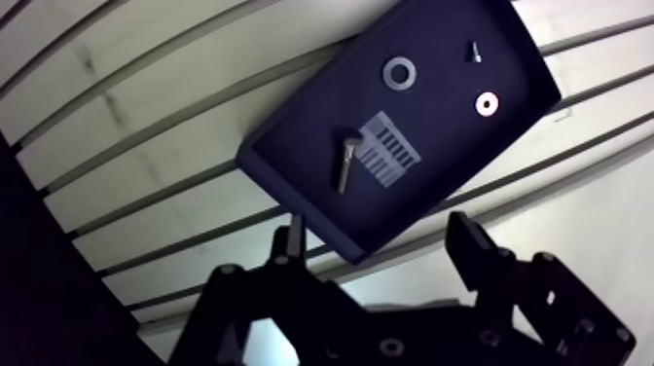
The distance between the lens and pixel 154,263 is 31.8 centimeters.
The depth of the smaller washer seen at 486,101 is 25.2 centimeters.
From the lens, the barcode label seen at 391,156 is about 27.0 centimeters away.
